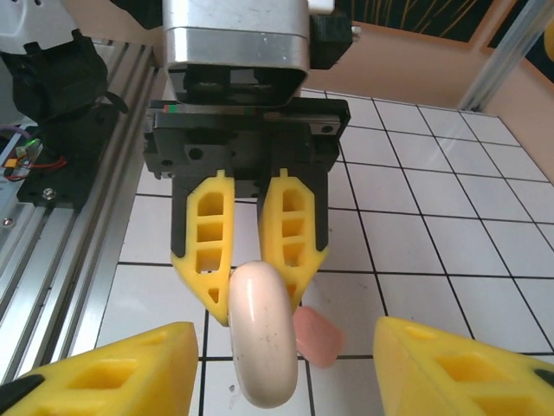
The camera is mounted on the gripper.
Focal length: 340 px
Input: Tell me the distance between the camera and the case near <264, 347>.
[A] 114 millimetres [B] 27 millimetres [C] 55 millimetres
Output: A
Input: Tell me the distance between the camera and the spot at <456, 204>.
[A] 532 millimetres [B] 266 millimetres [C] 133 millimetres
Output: A
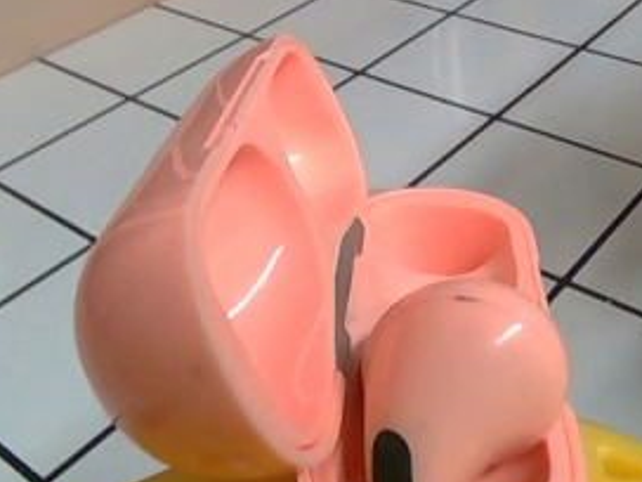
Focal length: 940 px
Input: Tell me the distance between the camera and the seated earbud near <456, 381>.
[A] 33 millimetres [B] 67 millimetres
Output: B
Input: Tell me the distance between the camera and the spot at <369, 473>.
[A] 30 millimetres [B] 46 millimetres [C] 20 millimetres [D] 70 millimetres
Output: D
